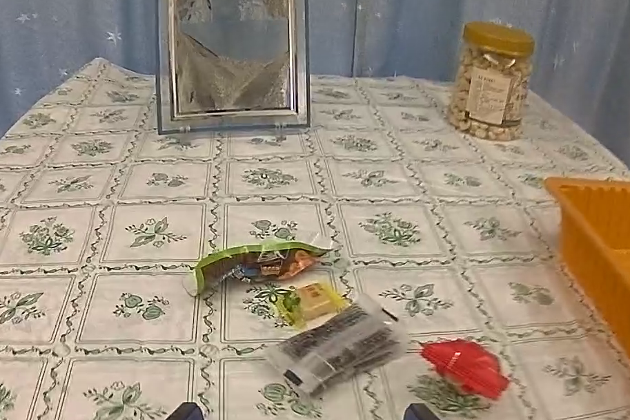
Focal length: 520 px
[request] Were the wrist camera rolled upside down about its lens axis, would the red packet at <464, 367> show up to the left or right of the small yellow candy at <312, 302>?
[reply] left
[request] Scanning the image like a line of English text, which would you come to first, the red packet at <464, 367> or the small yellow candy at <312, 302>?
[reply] the small yellow candy
